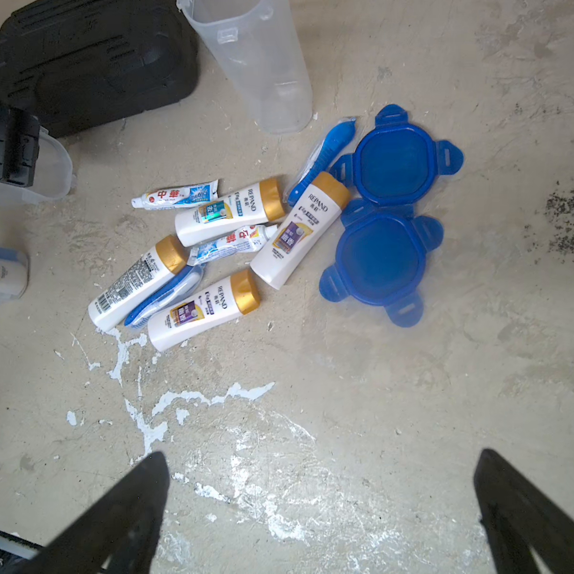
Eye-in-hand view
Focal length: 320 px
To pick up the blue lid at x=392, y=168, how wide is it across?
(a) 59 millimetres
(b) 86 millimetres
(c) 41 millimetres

(b)

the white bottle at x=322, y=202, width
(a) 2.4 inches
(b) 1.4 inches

(b)

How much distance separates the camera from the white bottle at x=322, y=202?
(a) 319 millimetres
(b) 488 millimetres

(a)

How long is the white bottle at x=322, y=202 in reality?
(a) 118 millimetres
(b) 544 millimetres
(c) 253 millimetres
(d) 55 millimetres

(a)

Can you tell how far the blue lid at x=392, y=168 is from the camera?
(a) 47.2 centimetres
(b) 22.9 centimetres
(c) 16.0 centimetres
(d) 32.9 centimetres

(d)

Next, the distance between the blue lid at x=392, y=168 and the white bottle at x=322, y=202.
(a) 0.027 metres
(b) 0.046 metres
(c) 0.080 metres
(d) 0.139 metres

(c)

